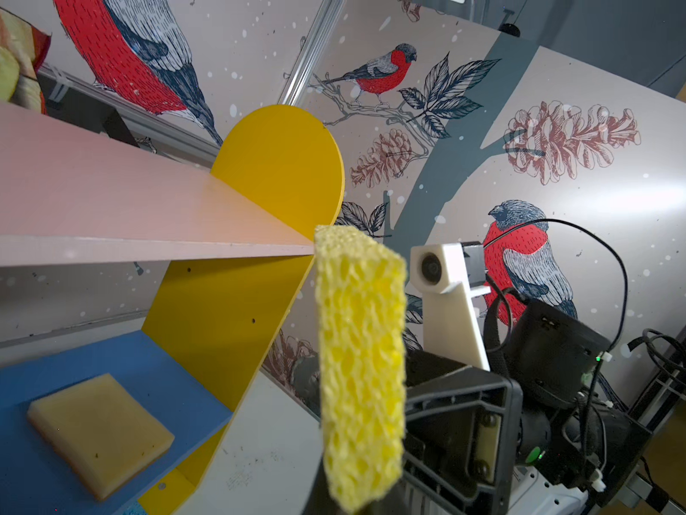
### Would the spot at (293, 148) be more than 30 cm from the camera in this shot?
yep

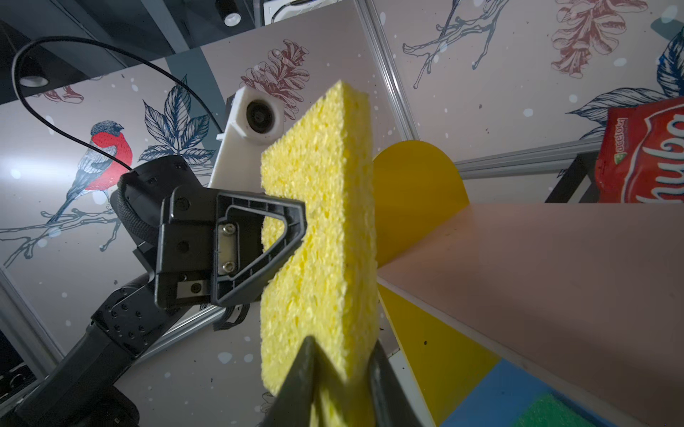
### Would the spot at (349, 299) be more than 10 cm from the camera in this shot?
nope

